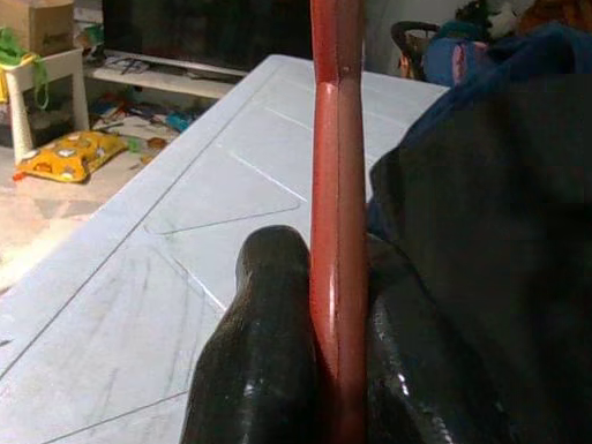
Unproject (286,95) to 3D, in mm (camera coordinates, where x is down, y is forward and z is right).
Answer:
(-163, 597, -13)

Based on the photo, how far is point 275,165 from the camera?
1.287 ft

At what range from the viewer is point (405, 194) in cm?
26.9

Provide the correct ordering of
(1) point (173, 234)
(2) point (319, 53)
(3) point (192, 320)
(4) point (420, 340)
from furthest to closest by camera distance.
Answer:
(1) point (173, 234)
(3) point (192, 320)
(2) point (319, 53)
(4) point (420, 340)

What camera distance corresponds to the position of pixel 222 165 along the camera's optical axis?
378 mm

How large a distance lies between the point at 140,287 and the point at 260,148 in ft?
0.708

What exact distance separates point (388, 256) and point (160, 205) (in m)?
0.254

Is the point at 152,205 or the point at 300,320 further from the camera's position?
the point at 152,205

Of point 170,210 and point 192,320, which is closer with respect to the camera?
point 192,320

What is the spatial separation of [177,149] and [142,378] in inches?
9.78

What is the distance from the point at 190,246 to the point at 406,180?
0.436 ft

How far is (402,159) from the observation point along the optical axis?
0.288m

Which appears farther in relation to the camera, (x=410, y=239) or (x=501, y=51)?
(x=501, y=51)

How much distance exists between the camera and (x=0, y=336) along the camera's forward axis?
197mm

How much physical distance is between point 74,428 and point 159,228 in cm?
14.0

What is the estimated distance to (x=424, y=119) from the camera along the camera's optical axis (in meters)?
0.329

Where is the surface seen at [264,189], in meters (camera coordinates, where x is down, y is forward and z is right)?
(-0.024, 0.352, -0.024)

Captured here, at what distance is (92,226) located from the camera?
10.99 inches

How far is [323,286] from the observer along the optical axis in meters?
0.070

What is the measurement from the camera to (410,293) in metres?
0.070

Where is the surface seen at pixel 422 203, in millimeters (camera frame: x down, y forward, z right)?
(-10, 256, 69)

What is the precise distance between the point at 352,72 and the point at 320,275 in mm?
39

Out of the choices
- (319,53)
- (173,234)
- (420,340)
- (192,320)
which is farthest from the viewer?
(173,234)
